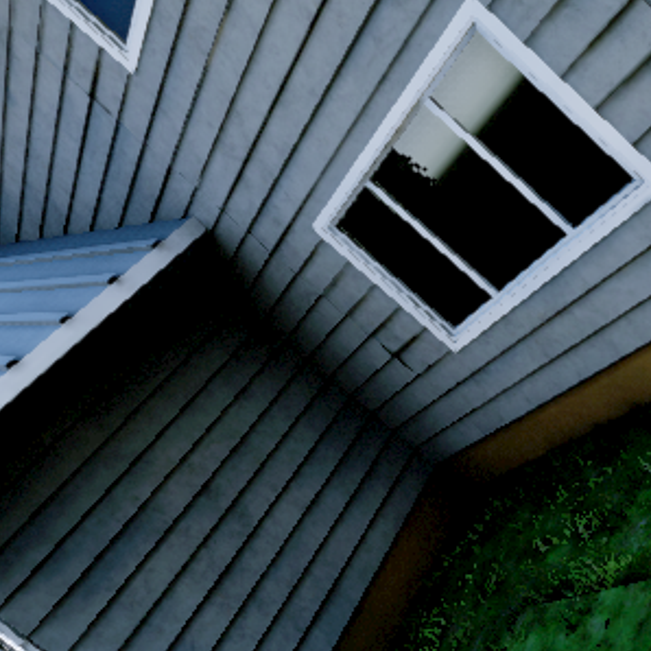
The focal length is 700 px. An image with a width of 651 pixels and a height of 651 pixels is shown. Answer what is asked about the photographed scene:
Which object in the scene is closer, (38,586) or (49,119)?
(38,586)

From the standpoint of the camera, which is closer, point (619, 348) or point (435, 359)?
point (619, 348)

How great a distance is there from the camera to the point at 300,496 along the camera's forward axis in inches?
216

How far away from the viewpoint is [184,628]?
15.3 ft

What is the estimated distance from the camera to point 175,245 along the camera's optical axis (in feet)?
18.2

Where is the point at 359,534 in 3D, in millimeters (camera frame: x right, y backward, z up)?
(284, -5519, -1706)

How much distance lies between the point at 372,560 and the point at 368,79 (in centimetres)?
355

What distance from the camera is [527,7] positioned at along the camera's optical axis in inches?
137

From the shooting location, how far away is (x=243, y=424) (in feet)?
18.3

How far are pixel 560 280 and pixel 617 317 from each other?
42cm

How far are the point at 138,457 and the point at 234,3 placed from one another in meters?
3.08

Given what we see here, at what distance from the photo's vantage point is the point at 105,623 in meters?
4.50

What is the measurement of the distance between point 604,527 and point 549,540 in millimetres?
602

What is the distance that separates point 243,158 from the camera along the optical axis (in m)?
5.06

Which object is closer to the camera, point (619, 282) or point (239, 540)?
point (619, 282)

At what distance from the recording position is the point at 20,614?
4.33 metres

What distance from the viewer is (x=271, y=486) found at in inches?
213

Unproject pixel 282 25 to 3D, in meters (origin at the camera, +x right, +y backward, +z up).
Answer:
(-0.23, -4.25, 1.72)

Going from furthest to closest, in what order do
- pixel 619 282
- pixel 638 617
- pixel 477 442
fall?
1. pixel 477 442
2. pixel 619 282
3. pixel 638 617

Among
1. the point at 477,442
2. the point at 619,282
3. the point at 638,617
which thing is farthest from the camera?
the point at 477,442

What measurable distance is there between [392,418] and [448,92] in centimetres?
295

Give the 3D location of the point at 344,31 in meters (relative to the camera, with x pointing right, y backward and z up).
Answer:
(0.12, -4.06, 1.62)

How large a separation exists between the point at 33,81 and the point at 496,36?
150 inches
